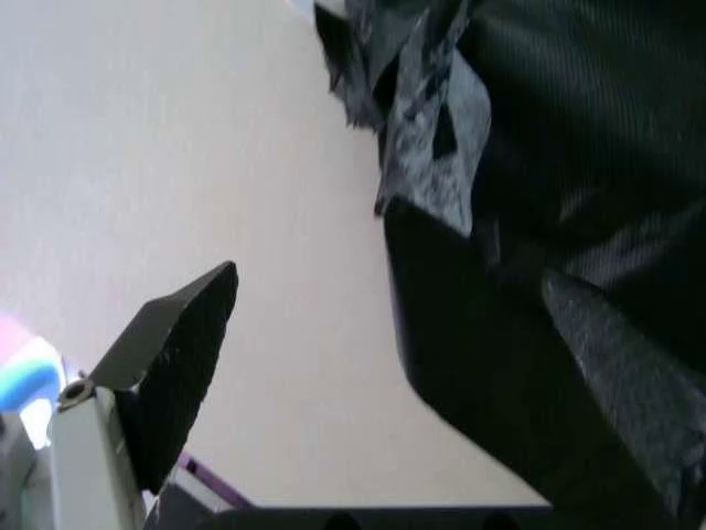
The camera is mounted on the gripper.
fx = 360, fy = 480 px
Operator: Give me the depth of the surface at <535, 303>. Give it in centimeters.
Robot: 17.5cm.
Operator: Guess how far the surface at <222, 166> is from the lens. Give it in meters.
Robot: 0.272m.
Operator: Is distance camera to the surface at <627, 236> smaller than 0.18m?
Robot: Yes.
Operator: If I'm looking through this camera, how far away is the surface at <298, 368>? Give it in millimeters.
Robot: 366mm.
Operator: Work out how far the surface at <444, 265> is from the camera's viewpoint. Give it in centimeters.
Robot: 19.1cm.
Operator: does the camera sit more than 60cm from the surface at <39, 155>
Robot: No.
